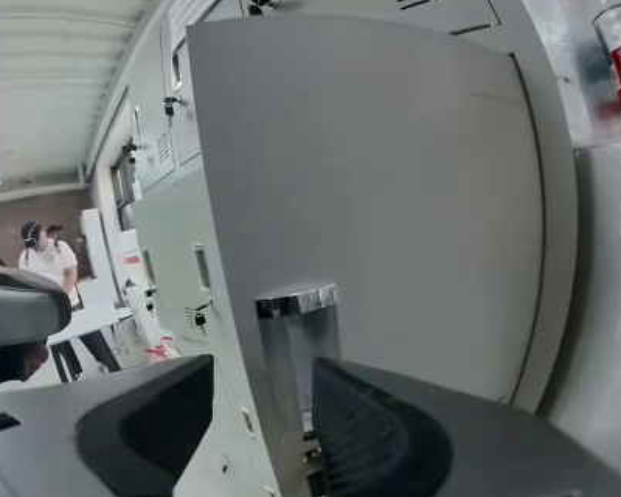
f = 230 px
distance camera point (109, 78)
I need it in feet.

about 4.7ft

What is the distance between the camera and point (112, 107), in feet?

about 5.5ft

In this picture, how far from the camera is point (146, 347), in feet?

about 5.4ft

In this picture, how far from the camera is point (146, 340), in feet?

about 5.3ft

What's the depth of point (90, 207) in this frame, in feet?

about 10.3ft

does point (208, 347) exceed 1.1ft in distance from the camera

yes

point (152, 356) further than 2.1ft from cam

yes

Please give distance of point (109, 78) from point (112, 107). I need it in feet.

about 1.0ft

